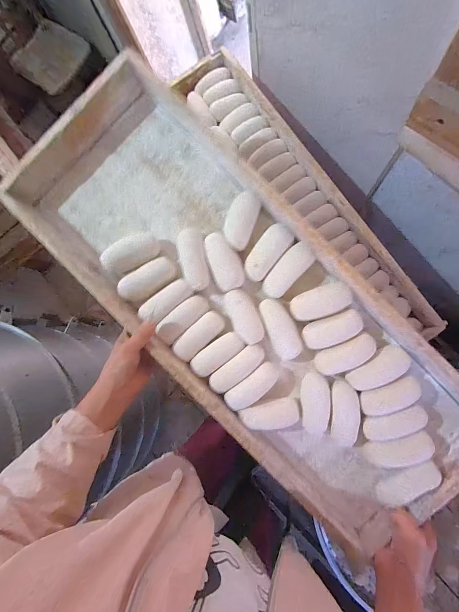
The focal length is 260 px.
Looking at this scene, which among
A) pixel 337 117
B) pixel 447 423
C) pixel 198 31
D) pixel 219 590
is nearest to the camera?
pixel 219 590

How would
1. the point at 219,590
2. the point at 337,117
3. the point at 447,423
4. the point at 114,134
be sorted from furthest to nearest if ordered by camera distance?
the point at 337,117
the point at 114,134
the point at 447,423
the point at 219,590

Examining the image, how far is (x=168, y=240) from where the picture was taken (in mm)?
443

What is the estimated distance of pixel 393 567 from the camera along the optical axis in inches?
12.98

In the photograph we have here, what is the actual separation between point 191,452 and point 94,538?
0.61m

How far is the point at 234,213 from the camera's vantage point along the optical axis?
16.33 inches

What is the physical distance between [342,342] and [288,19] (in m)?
0.60

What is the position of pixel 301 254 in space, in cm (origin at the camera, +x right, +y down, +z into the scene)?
(11.3, -7.8, 39.4)

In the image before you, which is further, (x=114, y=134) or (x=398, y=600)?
(x=114, y=134)

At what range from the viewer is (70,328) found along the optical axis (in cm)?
95.5

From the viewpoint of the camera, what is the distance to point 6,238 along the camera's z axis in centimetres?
90.6

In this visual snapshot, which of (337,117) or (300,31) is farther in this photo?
(337,117)

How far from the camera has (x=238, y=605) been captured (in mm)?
224

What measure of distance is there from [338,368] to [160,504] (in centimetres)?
28.9

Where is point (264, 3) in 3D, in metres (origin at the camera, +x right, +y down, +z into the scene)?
(0.070, -0.563, 0.506)

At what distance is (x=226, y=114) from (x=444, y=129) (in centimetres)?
48.5

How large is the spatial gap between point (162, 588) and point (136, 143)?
0.56 metres

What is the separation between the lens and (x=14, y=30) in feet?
4.14

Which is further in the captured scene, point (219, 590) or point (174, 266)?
point (174, 266)

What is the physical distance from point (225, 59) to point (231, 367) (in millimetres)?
727

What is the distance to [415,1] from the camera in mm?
365

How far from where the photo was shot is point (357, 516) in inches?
15.35

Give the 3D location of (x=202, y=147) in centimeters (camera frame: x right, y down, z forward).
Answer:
(-3.9, -25.5, 44.0)
